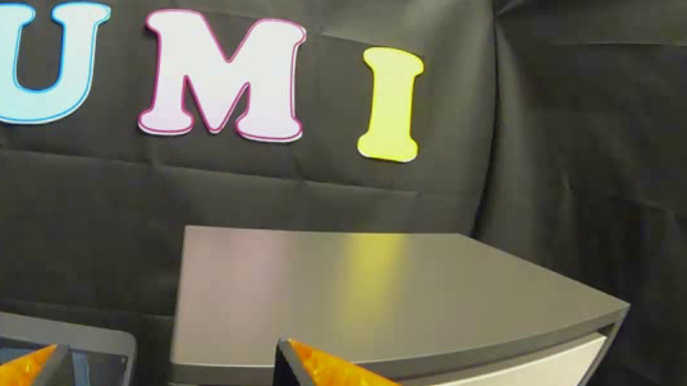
3D distance between pixel (192, 183) and pixel (92, 106):
11.1 in
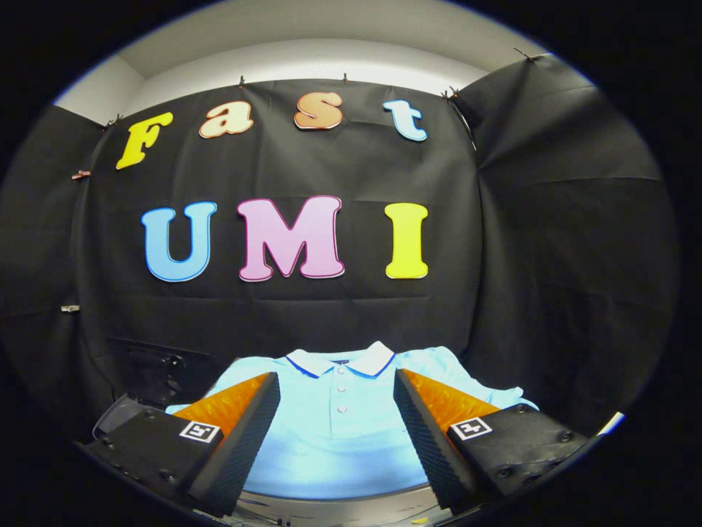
3D distance between pixel (222, 278) and the light blue polo shirt located at (338, 432):
27.7 in
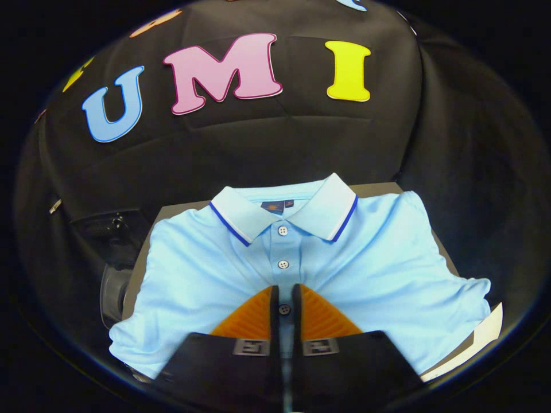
3D distance between pixel (233, 333) and pixel (337, 343):
2.1 in
